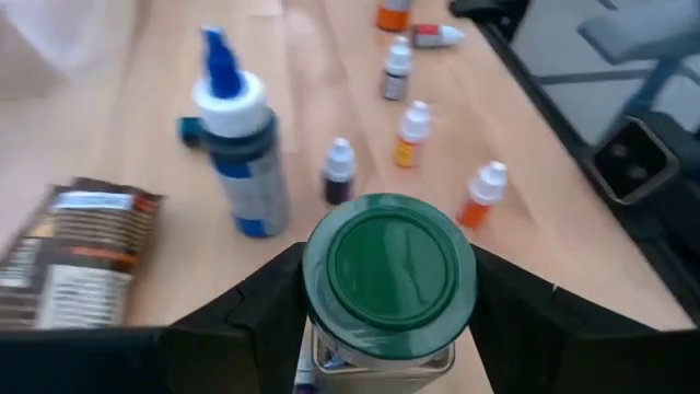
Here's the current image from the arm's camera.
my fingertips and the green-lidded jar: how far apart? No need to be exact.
approximately 2 cm
